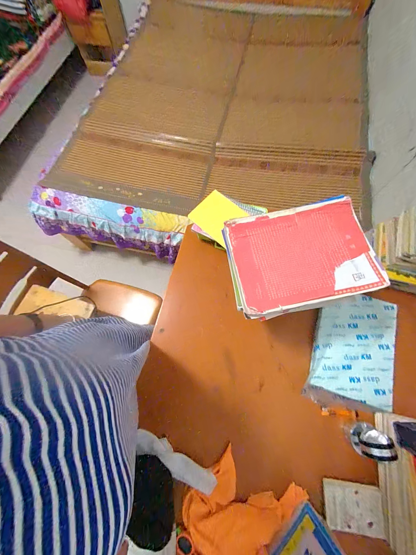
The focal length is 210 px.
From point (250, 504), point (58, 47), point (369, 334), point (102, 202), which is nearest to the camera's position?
point (250, 504)

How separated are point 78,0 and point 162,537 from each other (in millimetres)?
2408

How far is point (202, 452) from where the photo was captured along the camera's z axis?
0.53 metres

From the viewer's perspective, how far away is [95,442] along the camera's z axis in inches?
8.34

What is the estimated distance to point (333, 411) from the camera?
555mm

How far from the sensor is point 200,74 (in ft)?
3.38

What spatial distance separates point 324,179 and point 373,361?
1.01 meters

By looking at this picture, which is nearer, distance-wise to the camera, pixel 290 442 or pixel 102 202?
pixel 290 442

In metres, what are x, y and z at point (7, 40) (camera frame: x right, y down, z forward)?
(-1.387, -1.644, 1.457)

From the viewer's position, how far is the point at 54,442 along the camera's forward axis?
0.18 metres

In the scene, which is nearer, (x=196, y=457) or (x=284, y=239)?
(x=284, y=239)

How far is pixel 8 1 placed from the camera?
1300 millimetres

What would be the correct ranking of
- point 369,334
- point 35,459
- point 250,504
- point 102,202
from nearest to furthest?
point 35,459 → point 250,504 → point 369,334 → point 102,202

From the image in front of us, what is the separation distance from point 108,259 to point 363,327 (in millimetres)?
1482

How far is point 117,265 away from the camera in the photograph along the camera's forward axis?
1498 mm

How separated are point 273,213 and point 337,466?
0.63 m

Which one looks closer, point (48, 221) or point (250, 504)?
point (250, 504)

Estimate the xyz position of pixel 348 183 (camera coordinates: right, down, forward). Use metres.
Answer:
(0.761, -0.512, 1.142)

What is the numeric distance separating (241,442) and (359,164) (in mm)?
1358

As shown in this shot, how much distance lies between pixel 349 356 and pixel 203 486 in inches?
19.49

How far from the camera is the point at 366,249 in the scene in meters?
0.44

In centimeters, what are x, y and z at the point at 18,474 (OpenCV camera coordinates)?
(-14.0, 14.5, 15.5)

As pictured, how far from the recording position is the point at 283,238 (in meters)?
0.46
